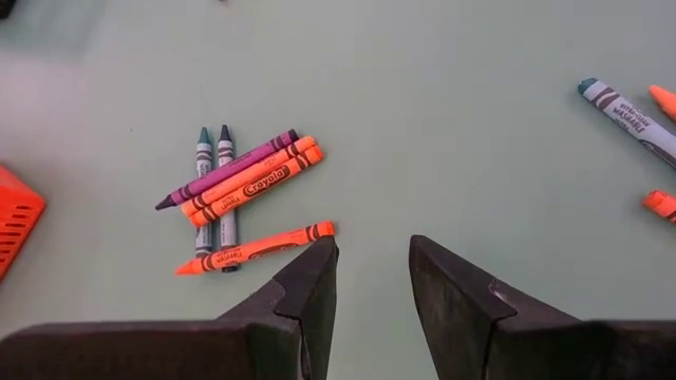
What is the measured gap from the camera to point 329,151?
0.645 ft

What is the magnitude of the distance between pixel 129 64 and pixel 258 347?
0.312 meters

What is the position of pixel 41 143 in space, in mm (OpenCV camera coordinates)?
(-248, -41, 280)

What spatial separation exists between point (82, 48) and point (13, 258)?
0.607 feet

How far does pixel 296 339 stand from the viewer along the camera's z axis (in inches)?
2.15

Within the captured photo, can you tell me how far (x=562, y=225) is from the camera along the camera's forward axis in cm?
15.1

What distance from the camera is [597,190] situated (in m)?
0.150

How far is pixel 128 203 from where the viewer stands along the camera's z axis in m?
0.232

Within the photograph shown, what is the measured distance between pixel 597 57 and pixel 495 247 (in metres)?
0.107

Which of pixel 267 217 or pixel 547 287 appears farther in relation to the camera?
pixel 267 217

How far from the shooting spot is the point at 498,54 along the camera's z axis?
18.2 centimetres

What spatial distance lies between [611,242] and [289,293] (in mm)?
146

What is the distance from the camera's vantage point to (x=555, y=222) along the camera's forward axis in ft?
0.499

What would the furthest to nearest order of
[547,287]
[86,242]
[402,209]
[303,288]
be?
1. [86,242]
2. [402,209]
3. [547,287]
4. [303,288]

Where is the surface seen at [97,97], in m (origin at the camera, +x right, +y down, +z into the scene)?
(-0.198, -0.078, 0.275)

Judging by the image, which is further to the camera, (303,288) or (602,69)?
(602,69)

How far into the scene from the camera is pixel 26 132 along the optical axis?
0.290 m

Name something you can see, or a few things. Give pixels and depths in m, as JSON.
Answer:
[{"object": "orange crayon", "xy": [254, 248], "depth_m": 0.181}]
